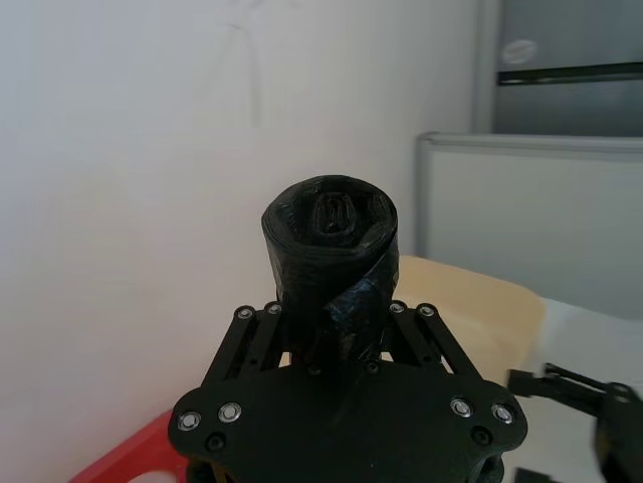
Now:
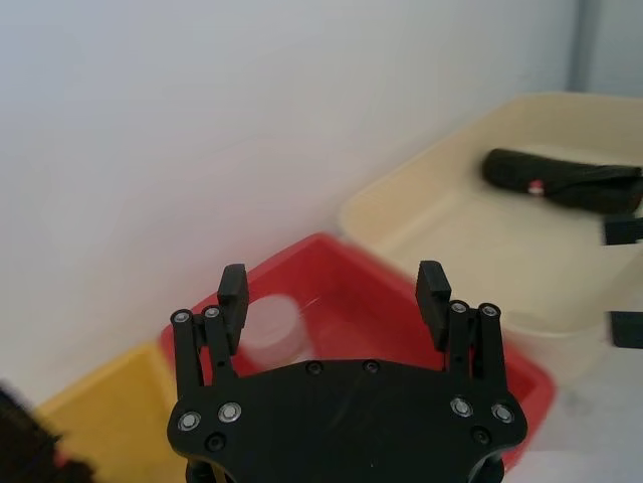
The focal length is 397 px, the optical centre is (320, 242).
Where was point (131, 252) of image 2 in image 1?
out of view
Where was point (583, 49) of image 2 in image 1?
[421, 220]
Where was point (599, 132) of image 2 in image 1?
[437, 289]
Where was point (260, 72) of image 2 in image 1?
[150, 244]
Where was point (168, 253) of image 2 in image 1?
[22, 430]
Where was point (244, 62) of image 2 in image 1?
[135, 236]
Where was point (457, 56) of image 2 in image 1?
hidden
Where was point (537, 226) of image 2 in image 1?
hidden
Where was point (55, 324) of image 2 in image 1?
out of view
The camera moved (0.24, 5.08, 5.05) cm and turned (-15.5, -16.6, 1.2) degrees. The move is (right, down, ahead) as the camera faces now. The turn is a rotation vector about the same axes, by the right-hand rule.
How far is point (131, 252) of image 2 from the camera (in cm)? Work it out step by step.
Same point in image 1: out of view, so can't triangulate
Depth ≈ 35.1 cm
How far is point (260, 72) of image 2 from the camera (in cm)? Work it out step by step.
Same point in image 1: (150, 244)
Lens distortion: small
With the camera's turn undone = (150, 244) rotated by (15.5, 16.6, -1.2) degrees = (270, 140)
Shift in y = 140 - 72 = 68 px
Pixels from centre = 140 - 242 = -102 px
Depth = (focal length · move down - pixels from centre · move ahead) / shift = (397 · 5.08 - (-102) · 5.05) / 68 = (2016.76 - (-515.1)) / 68 = 2531.86 / 68 = 37.2 cm
